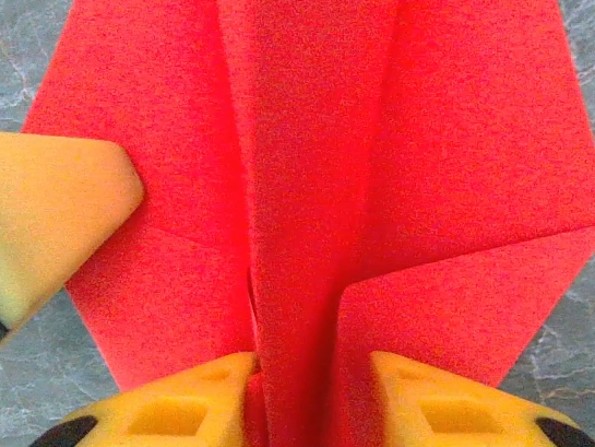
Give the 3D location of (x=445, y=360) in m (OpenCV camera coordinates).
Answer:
(0.030, 0.028, 0.086)

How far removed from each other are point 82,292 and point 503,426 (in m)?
0.099

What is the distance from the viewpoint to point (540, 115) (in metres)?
0.077

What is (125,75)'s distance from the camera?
3.75 inches

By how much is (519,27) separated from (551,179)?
0.029 metres

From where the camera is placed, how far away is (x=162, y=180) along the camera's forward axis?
100 mm

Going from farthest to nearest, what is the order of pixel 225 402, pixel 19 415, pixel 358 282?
1. pixel 19 415
2. pixel 358 282
3. pixel 225 402

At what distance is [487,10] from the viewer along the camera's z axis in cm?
7.6

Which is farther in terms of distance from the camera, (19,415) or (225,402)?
(19,415)

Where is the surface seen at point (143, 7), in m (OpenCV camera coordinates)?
(-0.033, -0.047, 0.091)

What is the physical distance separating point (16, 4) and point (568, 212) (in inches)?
6.66

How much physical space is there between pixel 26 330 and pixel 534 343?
15.2 cm

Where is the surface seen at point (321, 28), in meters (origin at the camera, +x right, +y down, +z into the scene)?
(0.004, -0.033, 0.071)

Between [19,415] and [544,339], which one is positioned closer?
[544,339]

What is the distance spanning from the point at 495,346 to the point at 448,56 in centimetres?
5.8

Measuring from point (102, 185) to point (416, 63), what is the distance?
68 millimetres

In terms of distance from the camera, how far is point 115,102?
9.7 centimetres

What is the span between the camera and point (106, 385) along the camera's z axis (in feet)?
0.438

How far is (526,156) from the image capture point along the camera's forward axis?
0.078 m

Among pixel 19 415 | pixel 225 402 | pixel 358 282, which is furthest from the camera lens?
pixel 19 415

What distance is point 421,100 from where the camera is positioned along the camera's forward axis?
82 millimetres

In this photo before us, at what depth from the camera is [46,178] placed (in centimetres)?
7.9

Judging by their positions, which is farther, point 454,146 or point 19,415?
point 19,415
